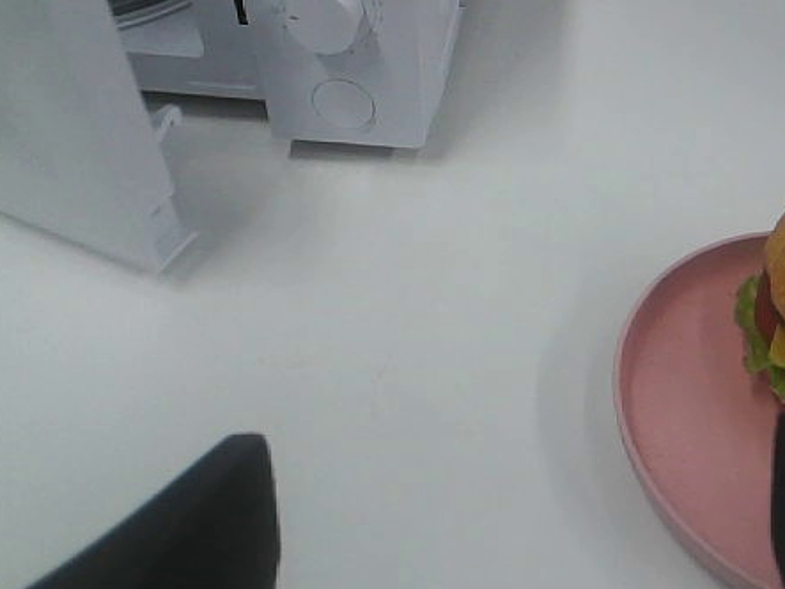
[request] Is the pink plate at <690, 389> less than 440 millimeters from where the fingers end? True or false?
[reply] true
